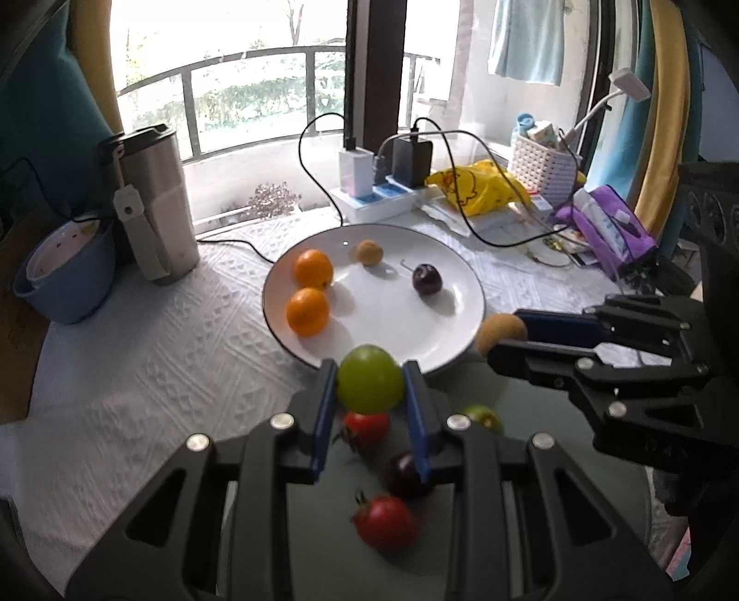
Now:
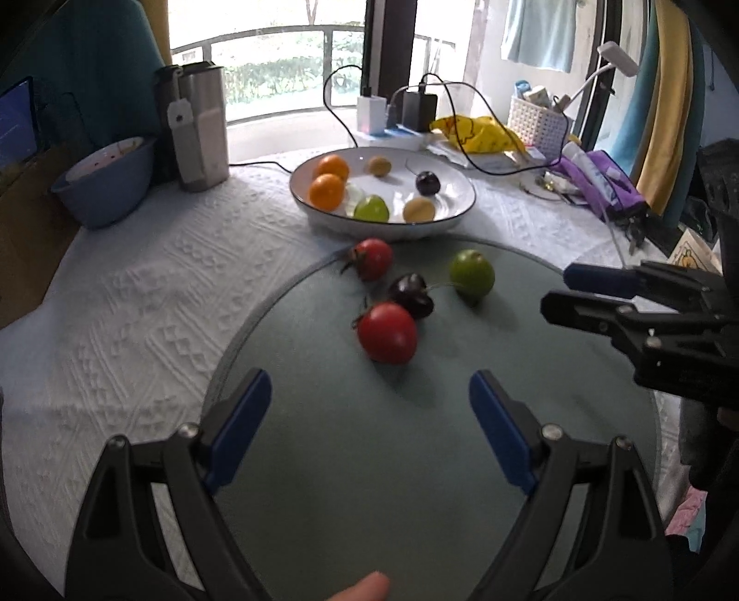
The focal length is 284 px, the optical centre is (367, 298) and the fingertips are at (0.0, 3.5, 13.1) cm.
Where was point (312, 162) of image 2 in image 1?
[290, 259]
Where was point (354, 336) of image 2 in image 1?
[353, 528]
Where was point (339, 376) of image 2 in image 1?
[344, 564]
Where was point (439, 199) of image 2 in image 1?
[440, 300]
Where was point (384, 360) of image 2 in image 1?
[384, 549]
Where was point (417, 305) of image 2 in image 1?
[418, 491]
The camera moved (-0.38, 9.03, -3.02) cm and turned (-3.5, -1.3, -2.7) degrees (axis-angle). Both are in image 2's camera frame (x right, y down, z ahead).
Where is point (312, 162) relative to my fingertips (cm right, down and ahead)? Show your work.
Same point in image 1: (290, 259)
Lens distortion: too large to triangulate
Estimated depth ≈ 27.7 cm
Right of the camera ≈ -5.9 cm
Down from the camera ≈ -14.6 cm
From the fingertips = (right, down, depth) − fingertips = (-5.9, -14.6, 27.7) − (0.0, 3.5, 13.1) = (-5.9, -18.1, 14.6) cm
Between the fingers? no
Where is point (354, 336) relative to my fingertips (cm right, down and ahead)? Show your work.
Same point in image 1: (353, 528)
Lens distortion: too large to triangulate
Estimated depth ≈ 16.3 cm
Right of the camera = (x − centre x) × depth ÷ focal length = (354 − 367) × 16.3 ÷ 284 = -0.7 cm
Down from the camera = (y − centre y) × depth ÷ focal length = (336 − 298) × 16.3 ÷ 284 = 2.2 cm
From the fingertips = (right, down, depth) − fingertips = (-0.7, 2.2, 16.3) − (0.0, 3.5, 13.1) = (-0.7, -1.3, 3.2) cm
Between the fingers? no
